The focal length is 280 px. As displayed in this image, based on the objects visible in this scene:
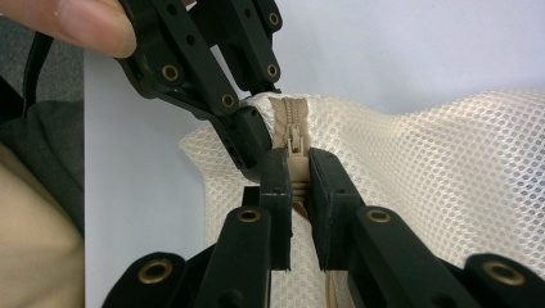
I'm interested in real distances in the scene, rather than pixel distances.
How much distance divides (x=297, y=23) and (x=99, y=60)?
0.459ft

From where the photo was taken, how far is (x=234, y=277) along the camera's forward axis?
0.05 m

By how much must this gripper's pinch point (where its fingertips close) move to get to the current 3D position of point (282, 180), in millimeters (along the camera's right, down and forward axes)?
(-6, 1, -35)

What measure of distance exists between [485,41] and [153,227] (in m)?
0.26

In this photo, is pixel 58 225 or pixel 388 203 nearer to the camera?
pixel 388 203

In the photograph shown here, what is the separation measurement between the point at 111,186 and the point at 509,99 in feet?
0.76

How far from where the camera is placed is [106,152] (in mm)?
171

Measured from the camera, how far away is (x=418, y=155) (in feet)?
0.52

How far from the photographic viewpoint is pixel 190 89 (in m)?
0.11

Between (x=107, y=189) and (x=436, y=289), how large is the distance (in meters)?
0.17

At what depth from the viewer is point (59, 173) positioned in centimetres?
22.6

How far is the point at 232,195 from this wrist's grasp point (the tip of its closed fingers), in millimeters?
54

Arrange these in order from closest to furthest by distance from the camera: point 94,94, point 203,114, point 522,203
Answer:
point 203,114
point 522,203
point 94,94

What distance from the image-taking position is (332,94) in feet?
0.59

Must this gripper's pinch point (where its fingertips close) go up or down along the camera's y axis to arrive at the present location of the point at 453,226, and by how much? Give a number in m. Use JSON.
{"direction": "down", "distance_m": 0.032}

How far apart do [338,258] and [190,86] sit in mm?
79

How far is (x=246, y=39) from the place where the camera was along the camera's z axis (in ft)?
0.38

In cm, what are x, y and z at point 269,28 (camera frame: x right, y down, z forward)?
(-0.1, -5.5, 12.3)

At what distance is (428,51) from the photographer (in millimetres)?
199

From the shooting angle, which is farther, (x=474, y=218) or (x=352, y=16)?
(x=352, y=16)

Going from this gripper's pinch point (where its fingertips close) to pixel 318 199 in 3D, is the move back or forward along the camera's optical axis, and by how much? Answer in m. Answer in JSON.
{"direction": "back", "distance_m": 0.033}

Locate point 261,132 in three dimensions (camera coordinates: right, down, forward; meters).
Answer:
(-0.004, -0.008, 0.109)

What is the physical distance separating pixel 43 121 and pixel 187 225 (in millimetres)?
190

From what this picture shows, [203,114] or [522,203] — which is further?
[522,203]

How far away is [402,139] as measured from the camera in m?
0.16

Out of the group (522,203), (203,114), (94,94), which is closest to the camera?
(203,114)

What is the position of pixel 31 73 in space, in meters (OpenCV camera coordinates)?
(-0.216, -0.072, 0.249)
